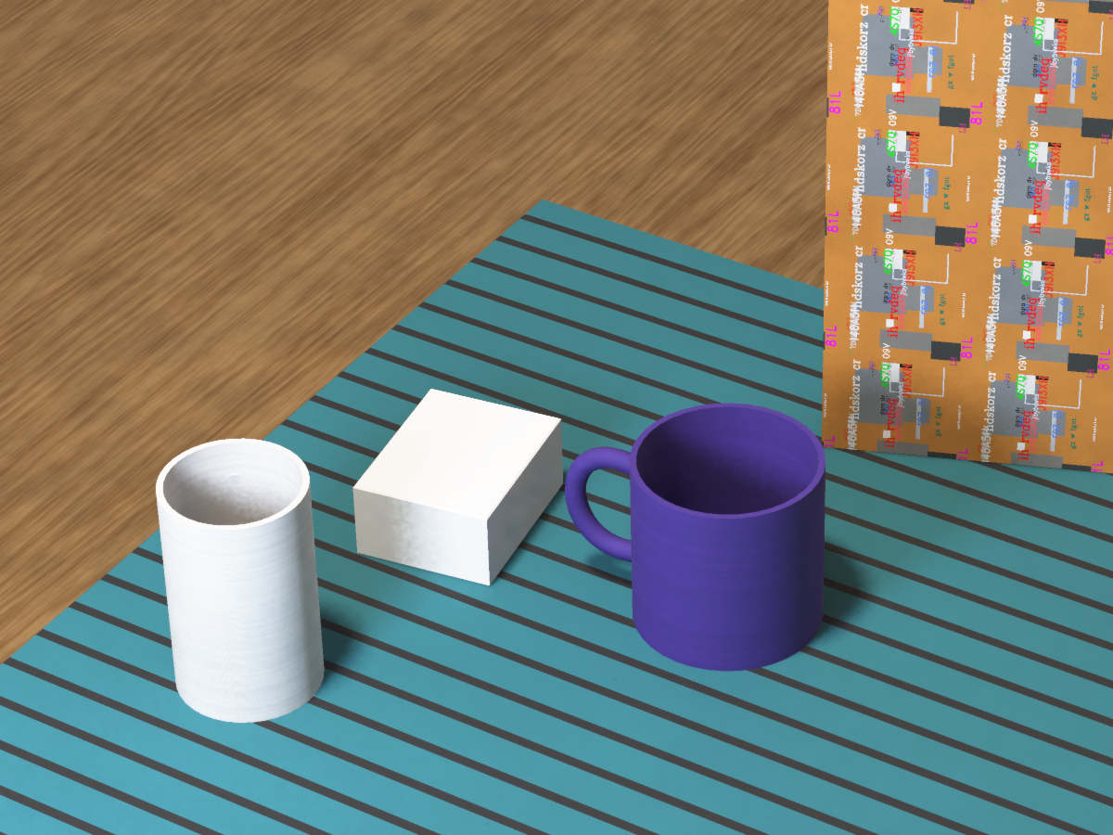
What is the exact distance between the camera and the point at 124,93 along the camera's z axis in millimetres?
3988

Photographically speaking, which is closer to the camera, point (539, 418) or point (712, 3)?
point (539, 418)

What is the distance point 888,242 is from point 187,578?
0.372 m

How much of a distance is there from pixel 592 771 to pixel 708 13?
2.390m

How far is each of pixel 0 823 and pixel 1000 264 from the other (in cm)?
52.9

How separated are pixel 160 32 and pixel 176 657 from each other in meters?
2.345

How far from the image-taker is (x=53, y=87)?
13.125ft

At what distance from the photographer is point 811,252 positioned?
3722 mm

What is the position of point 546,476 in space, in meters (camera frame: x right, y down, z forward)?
(-0.005, 0.028, 1.918)

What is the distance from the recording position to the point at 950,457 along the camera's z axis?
1950 millimetres

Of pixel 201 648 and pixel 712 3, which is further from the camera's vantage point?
pixel 712 3

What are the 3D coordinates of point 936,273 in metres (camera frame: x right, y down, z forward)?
(0.178, -0.068, 1.890)

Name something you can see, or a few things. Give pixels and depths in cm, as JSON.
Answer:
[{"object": "mug", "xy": [241, 579], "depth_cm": 175.6}]

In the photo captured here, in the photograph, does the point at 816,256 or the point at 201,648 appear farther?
the point at 816,256

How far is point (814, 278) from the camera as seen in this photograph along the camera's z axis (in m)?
3.687

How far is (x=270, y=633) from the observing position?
177.7 centimetres

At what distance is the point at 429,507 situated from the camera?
186.6 cm

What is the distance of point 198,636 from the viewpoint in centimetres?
178.1
